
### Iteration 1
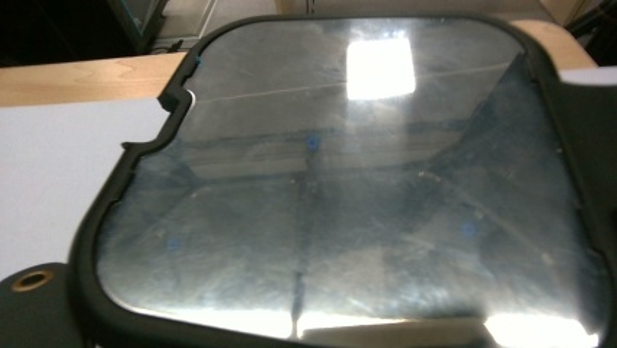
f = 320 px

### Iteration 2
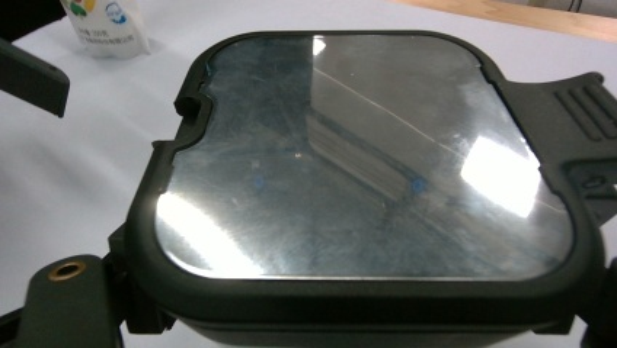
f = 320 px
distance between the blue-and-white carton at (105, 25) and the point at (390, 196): 345 mm
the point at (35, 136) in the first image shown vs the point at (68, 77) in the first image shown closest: the point at (35, 136) in the first image shown
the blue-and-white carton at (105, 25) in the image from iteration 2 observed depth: 301 mm
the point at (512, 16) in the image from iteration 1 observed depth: 1454 mm
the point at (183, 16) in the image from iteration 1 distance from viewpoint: 1680 mm
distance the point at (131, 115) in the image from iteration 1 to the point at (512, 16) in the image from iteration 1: 1782 mm
